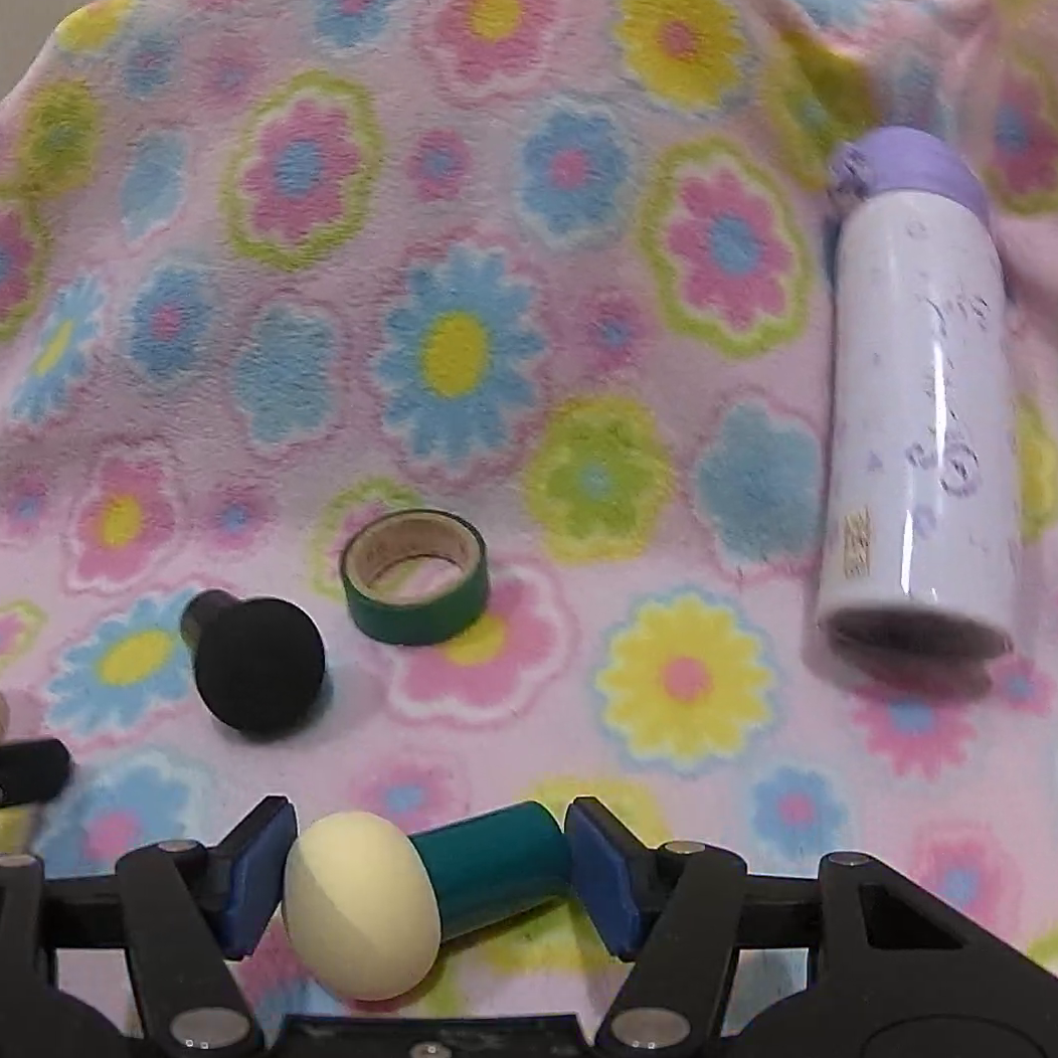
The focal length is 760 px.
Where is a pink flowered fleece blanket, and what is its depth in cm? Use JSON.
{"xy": [290, 254], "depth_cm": 25.5}
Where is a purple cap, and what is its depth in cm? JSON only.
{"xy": [887, 159], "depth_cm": 18.9}
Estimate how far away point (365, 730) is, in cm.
20.8
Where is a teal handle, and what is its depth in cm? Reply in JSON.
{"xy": [502, 863], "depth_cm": 12.8}
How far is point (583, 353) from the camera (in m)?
0.237
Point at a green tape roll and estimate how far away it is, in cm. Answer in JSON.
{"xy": [401, 536], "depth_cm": 25.6}
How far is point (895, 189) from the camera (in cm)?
18.5
